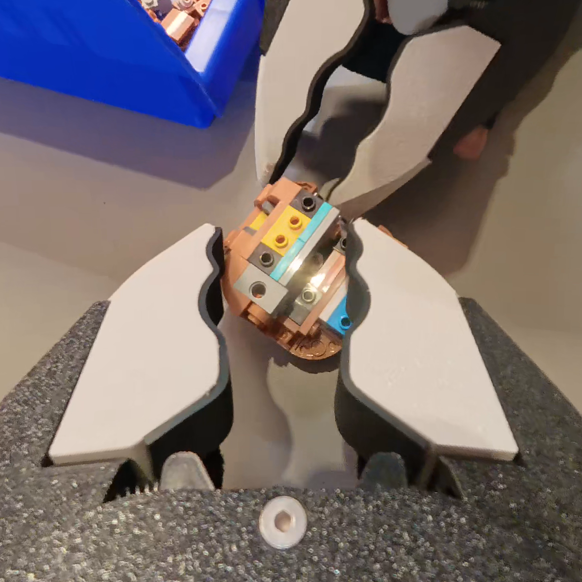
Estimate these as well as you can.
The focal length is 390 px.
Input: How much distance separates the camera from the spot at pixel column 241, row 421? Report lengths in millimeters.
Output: 174 mm
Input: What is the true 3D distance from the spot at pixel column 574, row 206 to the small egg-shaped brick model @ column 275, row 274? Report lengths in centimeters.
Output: 14.7 cm
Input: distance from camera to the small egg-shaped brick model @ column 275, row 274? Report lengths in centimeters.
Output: 12.9 cm
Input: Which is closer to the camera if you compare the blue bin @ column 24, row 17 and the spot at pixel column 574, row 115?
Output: the blue bin @ column 24, row 17
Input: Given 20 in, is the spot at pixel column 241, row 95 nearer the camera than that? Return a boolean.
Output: true
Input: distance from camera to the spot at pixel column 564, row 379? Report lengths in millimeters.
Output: 164 mm
